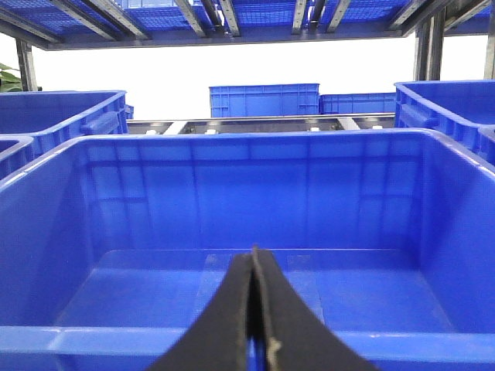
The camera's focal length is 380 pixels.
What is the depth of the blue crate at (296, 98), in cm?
151.3
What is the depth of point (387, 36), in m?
2.09
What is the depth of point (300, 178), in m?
0.47
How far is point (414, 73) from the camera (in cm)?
190.1
